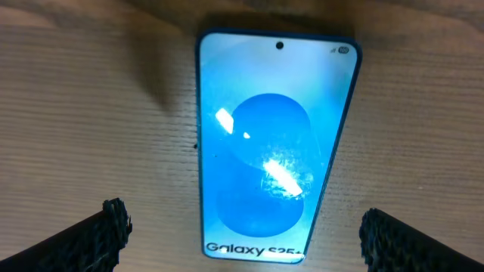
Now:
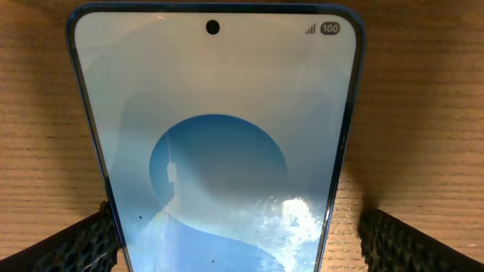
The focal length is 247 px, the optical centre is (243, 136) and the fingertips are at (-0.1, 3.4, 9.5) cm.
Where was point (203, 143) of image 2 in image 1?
[263, 111]
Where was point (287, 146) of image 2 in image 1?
[311, 113]
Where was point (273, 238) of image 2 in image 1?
[297, 173]
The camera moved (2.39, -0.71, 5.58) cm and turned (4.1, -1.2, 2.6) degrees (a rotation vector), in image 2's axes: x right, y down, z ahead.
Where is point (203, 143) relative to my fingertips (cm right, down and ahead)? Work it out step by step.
Match in image 1: (263, 111)
Lens distortion: small
Without the rotation = (263, 111) rotated by (-4.1, 1.2, -2.6) degrees = (267, 128)
Disparity in x = 267 - 203 = 64 px
Pixels from centre = 267 - 243 = 24 px
Depth = (focal length * move right - pixels from centre * move ahead) / disparity = (247 * 2.39 - 24 * 5.58) / 64 = (590.33 - 133.92) / 64 = 456.41 / 64 = 7.1 cm
Right of the camera = (x - centre x) * depth / focal length = (203 - 243) * 7.1 / 247 = -1.1 cm
Down from the camera = (y - centre y) * depth / focal length = (143 - 136) * 7.1 / 247 = 0.2 cm
Offset = (right, down, depth) - fingertips = (-1.1, 0.2, 7.1) - (-0.1, 3.4, 9.5) = (-1.0, -3.2, -2.4) cm
Would closing now pinch that exact spot? no
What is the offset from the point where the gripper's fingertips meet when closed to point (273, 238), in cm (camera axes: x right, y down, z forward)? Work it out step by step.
Match in image 1: (297, 173)
Lens distortion: small
Without the rotation = (297, 173) rotated by (-4.1, 1.2, -2.6) degrees = (305, 189)
Disparity in y = 189 - 238 = -49 px
Pixels from centre = 189 - 136 = 53 px
Depth = (focal length * move down - pixels from centre * move ahead) / disparity = (247 * (-0.71) - 53 * 5.58) / (-49) = (-175.37 - 295.74) / (-49) = -471.11 / (-49) = 9.6 cm
Right of the camera = (x - centre x) * depth / focal length = (273 - 243) * 9.6 / 247 = 1.2 cm
Down from the camera = (y - centre y) * depth / focal length = (238 - 136) * 9.6 / 247 = 4.0 cm
Offset = (right, down, depth) - fingertips = (1.2, 4.0, 9.6) - (-0.1, 3.4, 9.5) = (1.3, 0.6, 0.1) cm
Would closing now pinch that exact spot? yes
